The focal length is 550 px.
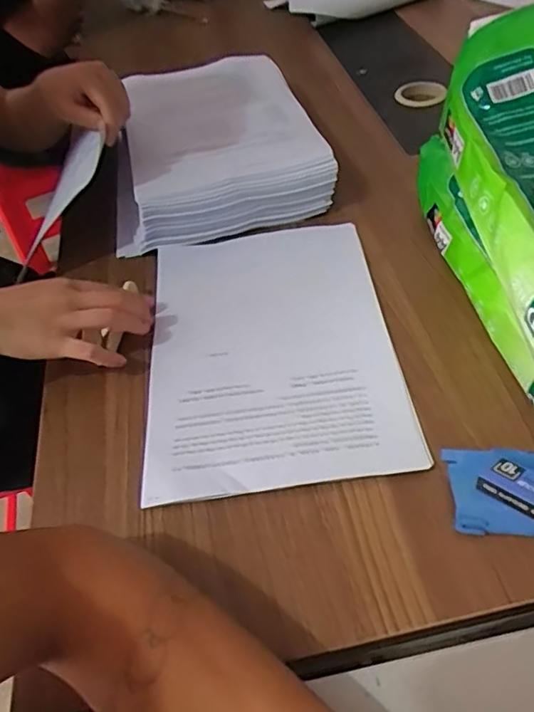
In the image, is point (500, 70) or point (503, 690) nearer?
point (503, 690)

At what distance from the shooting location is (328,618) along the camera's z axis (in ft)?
1.105

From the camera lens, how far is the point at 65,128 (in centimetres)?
75.9

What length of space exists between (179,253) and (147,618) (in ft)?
1.313

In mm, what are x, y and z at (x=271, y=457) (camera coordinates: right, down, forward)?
(3, 76, 411)

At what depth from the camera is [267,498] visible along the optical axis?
15.43 inches

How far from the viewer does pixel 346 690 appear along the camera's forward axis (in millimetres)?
307

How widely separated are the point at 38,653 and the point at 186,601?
0.258 feet

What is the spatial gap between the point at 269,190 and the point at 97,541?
40.2 centimetres

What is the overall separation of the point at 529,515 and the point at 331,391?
168 millimetres

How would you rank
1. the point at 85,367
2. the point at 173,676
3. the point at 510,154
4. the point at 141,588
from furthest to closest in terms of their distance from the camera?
the point at 85,367
the point at 510,154
the point at 141,588
the point at 173,676

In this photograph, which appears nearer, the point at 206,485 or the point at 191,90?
the point at 206,485

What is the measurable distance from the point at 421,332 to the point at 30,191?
1.236 metres

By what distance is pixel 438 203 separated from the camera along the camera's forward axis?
538mm

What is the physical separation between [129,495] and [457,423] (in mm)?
257

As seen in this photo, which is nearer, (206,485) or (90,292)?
(206,485)

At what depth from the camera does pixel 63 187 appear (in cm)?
60.3

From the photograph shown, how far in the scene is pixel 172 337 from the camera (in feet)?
1.650

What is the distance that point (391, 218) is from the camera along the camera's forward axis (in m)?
0.579

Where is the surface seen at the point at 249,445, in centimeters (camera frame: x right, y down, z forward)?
(-1.3, 6.9, 42.0)

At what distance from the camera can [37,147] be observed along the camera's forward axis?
0.815m

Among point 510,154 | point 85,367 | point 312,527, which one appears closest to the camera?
point 312,527

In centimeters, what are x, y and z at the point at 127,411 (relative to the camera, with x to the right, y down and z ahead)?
(-11.9, 4.8, 46.5)
